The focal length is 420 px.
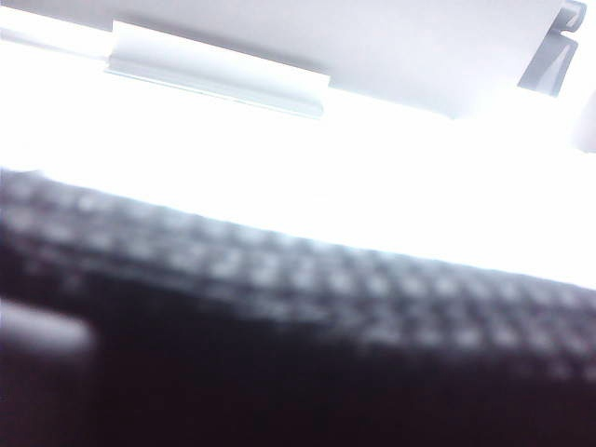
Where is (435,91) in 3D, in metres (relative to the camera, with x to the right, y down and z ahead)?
(0.268, -0.276, 0.879)

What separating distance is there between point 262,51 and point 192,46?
123 mm

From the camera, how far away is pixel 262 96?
771 mm

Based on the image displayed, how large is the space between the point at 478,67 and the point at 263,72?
443 mm

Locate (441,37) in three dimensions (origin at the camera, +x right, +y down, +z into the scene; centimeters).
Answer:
(26.0, -35.8, 81.4)

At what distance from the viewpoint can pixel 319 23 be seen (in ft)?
2.484

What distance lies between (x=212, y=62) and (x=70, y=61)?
21.9 cm

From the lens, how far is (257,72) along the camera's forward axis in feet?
2.464

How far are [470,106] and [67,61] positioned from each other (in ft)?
2.521

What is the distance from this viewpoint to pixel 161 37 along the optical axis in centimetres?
70.8

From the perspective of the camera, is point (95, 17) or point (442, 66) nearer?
point (95, 17)

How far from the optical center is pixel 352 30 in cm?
77.4

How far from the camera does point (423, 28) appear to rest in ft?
2.615

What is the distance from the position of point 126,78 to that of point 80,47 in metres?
0.136

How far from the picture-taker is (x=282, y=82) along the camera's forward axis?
768 millimetres

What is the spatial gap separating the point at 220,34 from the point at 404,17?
0.336m

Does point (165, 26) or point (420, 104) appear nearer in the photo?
point (165, 26)

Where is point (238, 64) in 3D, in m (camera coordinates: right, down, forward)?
(-0.117, -0.280, 0.741)

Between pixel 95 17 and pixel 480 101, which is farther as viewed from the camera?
pixel 480 101

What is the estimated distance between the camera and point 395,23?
78.3 centimetres

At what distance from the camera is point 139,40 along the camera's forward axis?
0.690 metres
